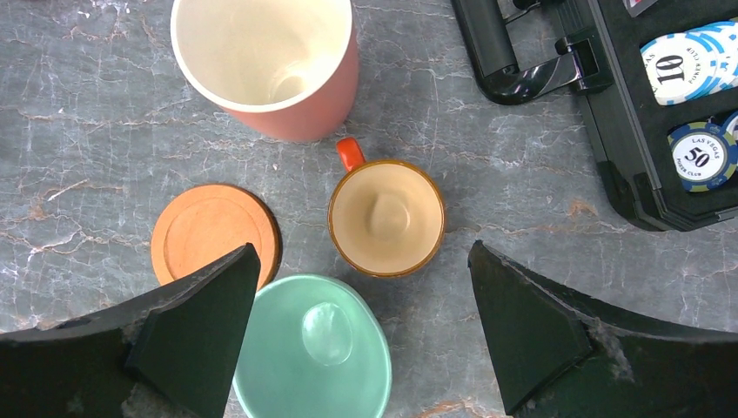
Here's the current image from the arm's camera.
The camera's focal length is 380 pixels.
Sweeping your gaze from the left side of the picture, which of the pink cup located at (267, 51) or the brown cup located at (385, 209) would you notice earlier?
1: the pink cup
2: the brown cup
Answer:
1
If a zoomed-in crop is centered on the brown cup located at (385, 209) and I want it on the pink cup located at (267, 51) instead, which way do I slide the crop, left or right?
1: right
2: left
Answer:
2
